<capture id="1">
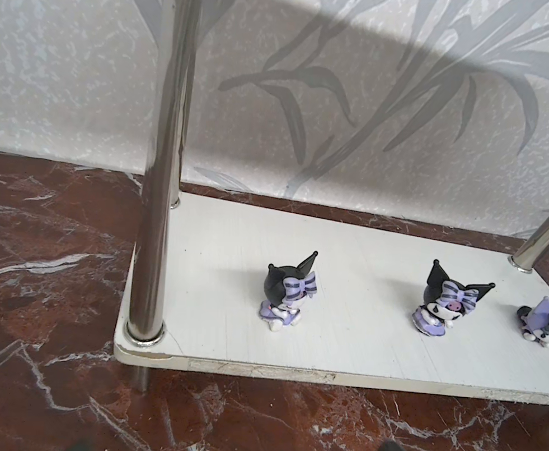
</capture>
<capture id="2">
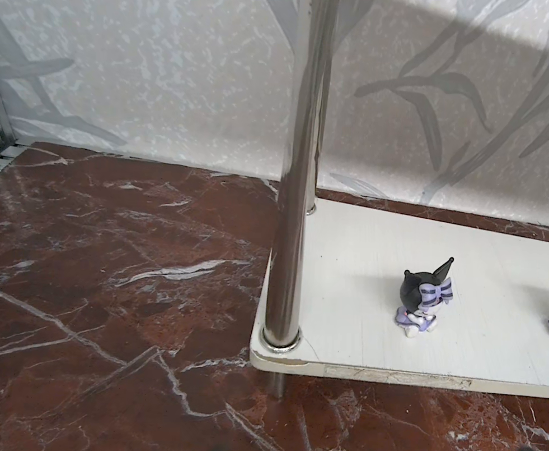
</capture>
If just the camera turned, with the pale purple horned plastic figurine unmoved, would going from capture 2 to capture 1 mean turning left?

no

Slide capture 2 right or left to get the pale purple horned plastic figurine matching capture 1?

left

